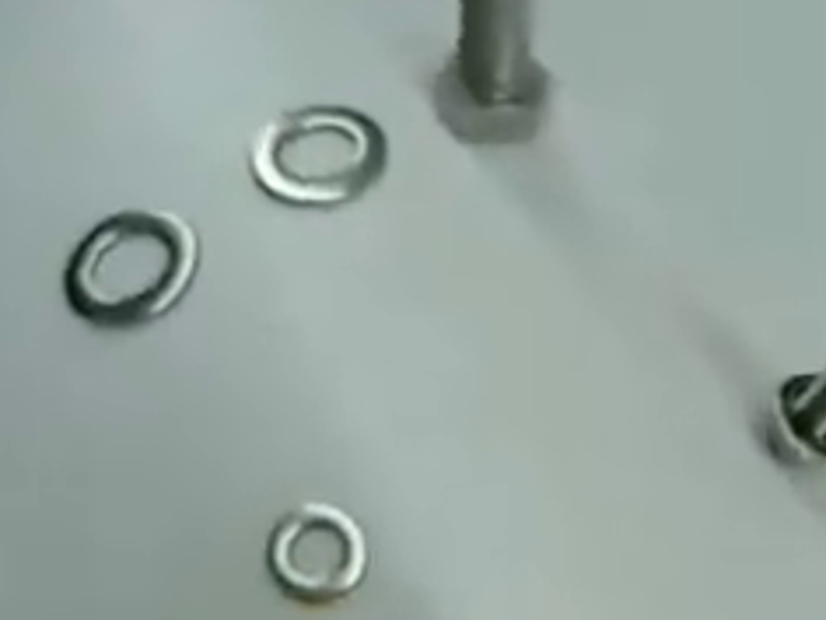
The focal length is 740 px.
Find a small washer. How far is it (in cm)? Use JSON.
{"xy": [313, 555], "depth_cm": 13.9}
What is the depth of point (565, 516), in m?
0.141
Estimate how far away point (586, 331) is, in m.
0.163
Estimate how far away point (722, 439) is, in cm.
14.7
